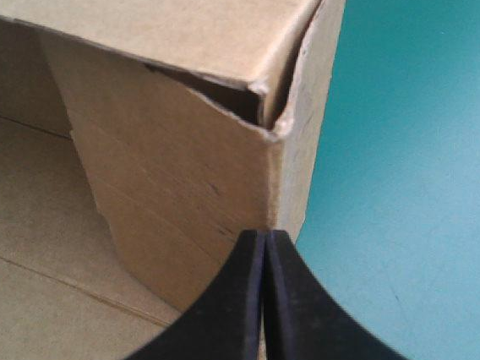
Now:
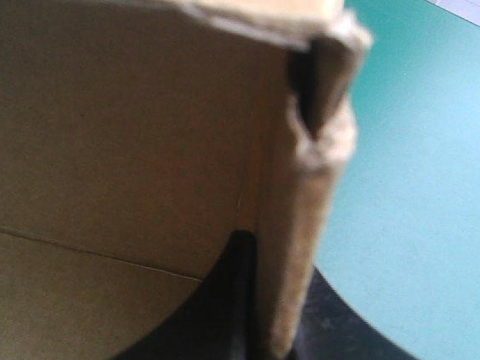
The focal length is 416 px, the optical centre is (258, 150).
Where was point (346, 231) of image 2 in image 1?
[359, 169]
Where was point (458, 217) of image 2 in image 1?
[466, 162]
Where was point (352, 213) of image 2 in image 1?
[366, 154]
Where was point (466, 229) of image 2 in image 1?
[473, 172]
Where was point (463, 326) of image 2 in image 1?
[453, 250]
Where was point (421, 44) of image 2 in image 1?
[459, 3]
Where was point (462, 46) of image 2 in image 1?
out of view
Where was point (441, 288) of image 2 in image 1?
[438, 219]
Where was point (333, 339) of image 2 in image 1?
on the gripper
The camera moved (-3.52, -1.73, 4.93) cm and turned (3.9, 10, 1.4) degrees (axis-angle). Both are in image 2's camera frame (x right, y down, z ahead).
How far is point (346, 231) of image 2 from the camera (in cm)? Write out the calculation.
In image 1: (359, 169)
Lens distortion: small
Without the rotation = (359, 169) rotated by (-3.9, -10, -1.4) degrees = (286, 195)
Shift in x = 286 - 346 = -60 px
Pixels from centre = 286 - 258 = 28 px
Depth = (focal length * move right - pixels from centre * move ahead) / shift = (416 * (-3.52) - 28 * 4.93) / (-60) = (-1464.32 - 138.04) / (-60) = -1602.36 / (-60) = 26.7 cm
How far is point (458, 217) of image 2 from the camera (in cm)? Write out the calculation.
In image 1: (466, 162)
Lens distortion: small
Without the rotation = (466, 162) rotated by (-3.9, -10, -1.4) degrees = (383, 185)
Shift in x = 383 - 458 = -75 px
Pixels from centre = 383 - 258 = 125 px
Depth = (focal length * move right - pixels from centre * move ahead) / shift = (416 * (-3.52) - 125 * 4.93) / (-75) = (-1464.32 - 616.25) / (-75) = -2080.57 / (-75) = 27.7 cm
